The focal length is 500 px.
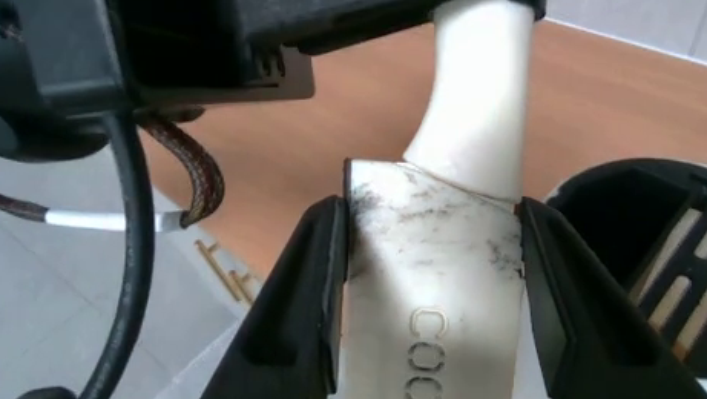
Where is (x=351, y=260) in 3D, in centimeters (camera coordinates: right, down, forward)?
(0.0, 1.6, 13.3)

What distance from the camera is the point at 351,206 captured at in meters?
0.14

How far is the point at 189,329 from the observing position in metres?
1.30

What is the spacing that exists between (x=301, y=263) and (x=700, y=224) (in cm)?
26.3

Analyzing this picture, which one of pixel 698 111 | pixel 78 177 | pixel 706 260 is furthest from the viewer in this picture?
pixel 78 177

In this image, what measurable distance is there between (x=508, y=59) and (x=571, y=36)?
2.414 feet

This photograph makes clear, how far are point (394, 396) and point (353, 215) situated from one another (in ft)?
0.16

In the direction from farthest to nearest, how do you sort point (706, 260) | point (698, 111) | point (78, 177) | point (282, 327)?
point (78, 177), point (698, 111), point (706, 260), point (282, 327)

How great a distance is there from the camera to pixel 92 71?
10.0 cm

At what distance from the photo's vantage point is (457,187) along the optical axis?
0.13m

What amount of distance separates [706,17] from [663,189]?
484mm

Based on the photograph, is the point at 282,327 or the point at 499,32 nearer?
the point at 282,327

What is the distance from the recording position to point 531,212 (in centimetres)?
12.2

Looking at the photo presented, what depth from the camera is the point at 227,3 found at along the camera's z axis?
121mm

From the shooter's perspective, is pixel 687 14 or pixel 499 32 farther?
pixel 687 14

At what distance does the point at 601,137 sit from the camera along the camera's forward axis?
60.2 centimetres

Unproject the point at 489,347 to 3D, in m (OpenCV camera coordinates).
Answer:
(0.036, 0.039, 0.127)

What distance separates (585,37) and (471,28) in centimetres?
73.6

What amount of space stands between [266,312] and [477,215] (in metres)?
0.06

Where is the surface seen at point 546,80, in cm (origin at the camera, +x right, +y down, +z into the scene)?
(27.5, -16.9, 69.9)

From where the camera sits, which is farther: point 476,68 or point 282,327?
point 476,68

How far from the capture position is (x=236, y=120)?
787mm

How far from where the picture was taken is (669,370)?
0.247 ft
